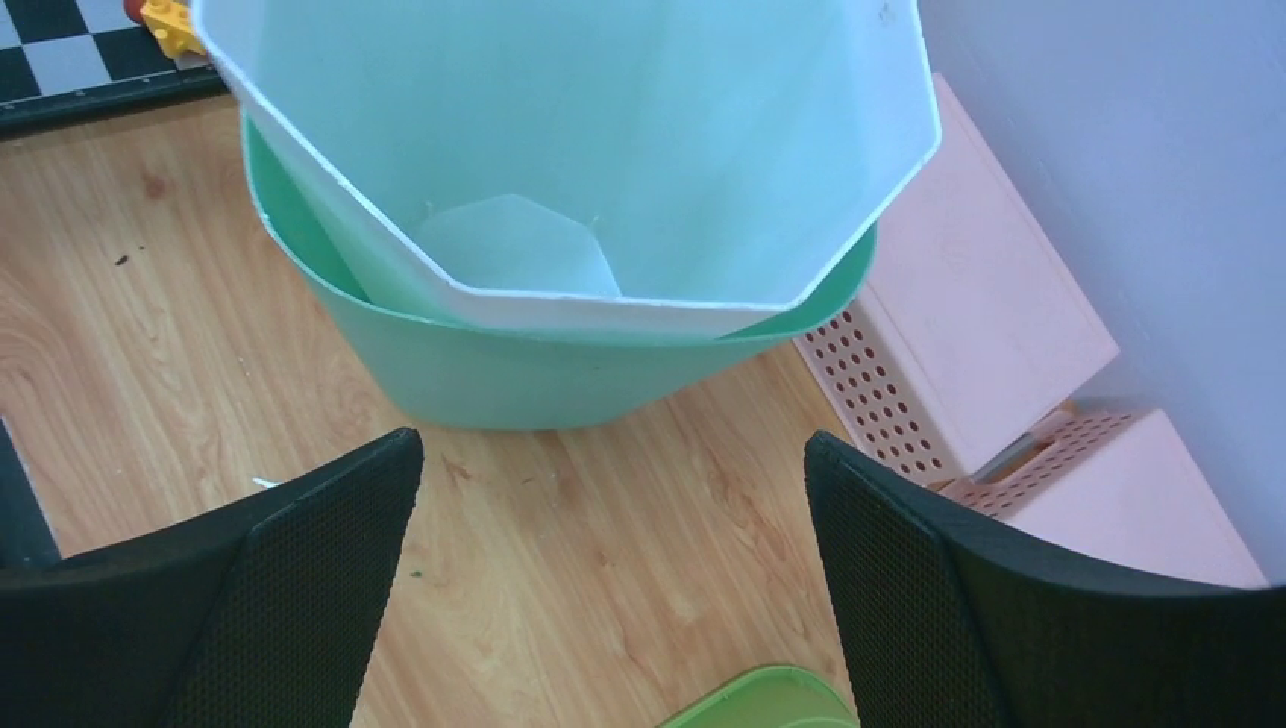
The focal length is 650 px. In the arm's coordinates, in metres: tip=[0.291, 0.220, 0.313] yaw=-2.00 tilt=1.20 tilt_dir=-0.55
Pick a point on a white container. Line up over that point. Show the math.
White container: at (712, 129)
Going straight down, the gripper lands at: (490, 526)
Offset right in the picture ≈ 0.084 m
Offset up in the picture ≈ 0.190 m
Picture right, in the arm's axes = (cos(yaw), sin(yaw)) = (cos(-2.00), sin(-2.00)) = (-0.416, -0.909)
Picture up, in the arm's axes = (-sin(yaw), cos(yaw)) = (0.909, -0.416)
Move = offset right × picture right + offset up × picture up = 0.084 × (-0.416, -0.909) + 0.190 × (0.909, -0.416) = (0.138, -0.155) m
Goal = tip + move = (0.291, 0.220) + (0.138, -0.155) = (0.429, 0.065) m
Length of the move = √(0.138² + (-0.155)²) = 0.208 m
Lined up already (within 0.02 m)? 0.208 ≥ 0.02, so no
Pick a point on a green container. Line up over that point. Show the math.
Green container: at (778, 696)
Going straight down, the gripper lands at: (490, 526)
Offset right in the picture ≈ 0.185 m
Offset up in the picture ≈ -0.104 m
Picture right, in the arm's axes = (cos(yaw), sin(yaw)) = (cos(-2.00), sin(-2.00)) = (-0.416, -0.909)
Picture up, in the arm's axes = (-sin(yaw), cos(yaw)) = (0.909, -0.416)
Move = offset right × picture right + offset up × picture up = 0.185 × (-0.416, -0.909) + (-0.104) × (0.909, -0.416) = (-0.171, -0.125) m
Goal = tip + move = (0.291, 0.220) + (-0.171, -0.125) = (0.120, 0.095) m
Length of the move = √((-0.171)² + (-0.125)²) = 0.212 m
Lined up already (within 0.02 m)? 0.212 ≥ 0.02, so no
